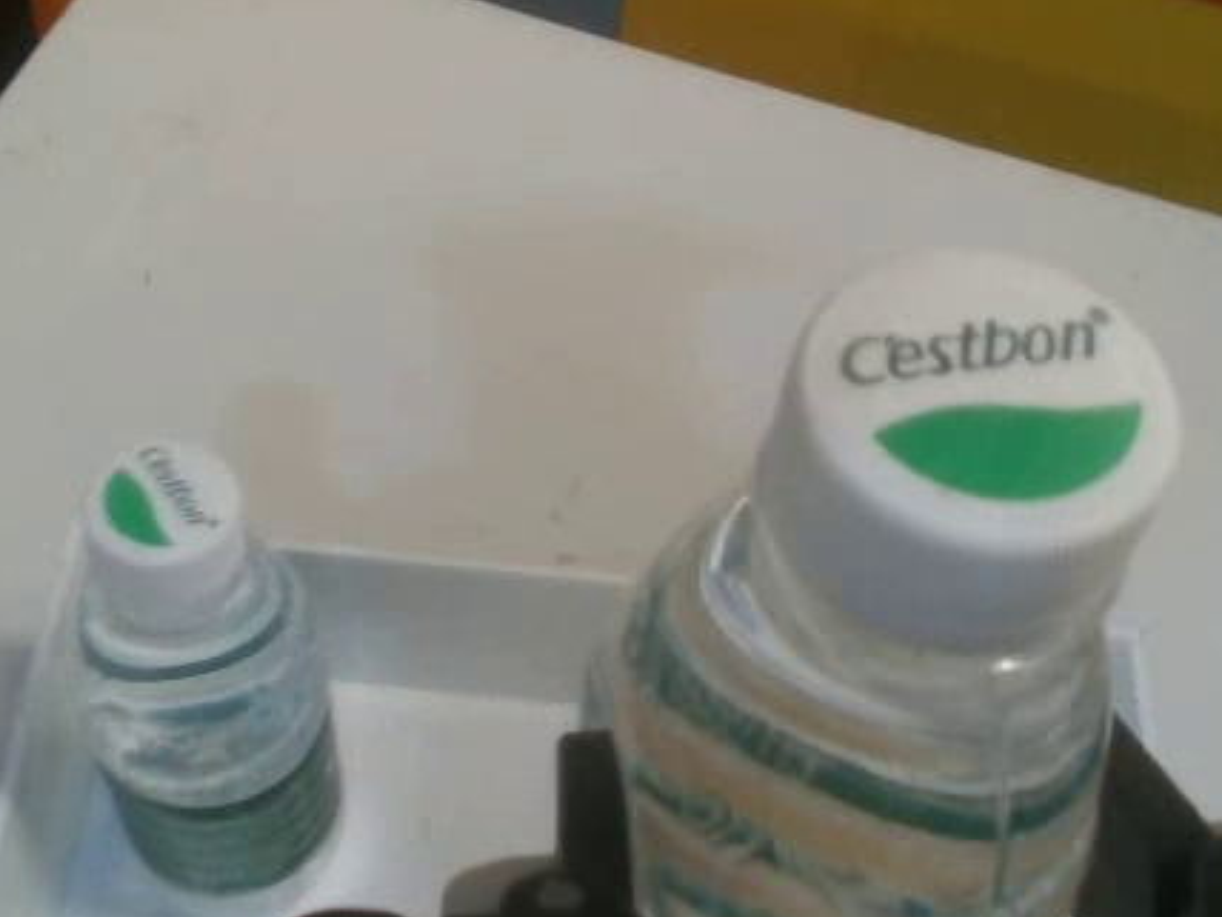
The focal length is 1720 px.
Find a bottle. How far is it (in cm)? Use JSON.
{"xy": [201, 689], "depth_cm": 38.3}
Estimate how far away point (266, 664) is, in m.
0.39
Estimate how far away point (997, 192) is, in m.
0.70
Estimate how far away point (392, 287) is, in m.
0.65
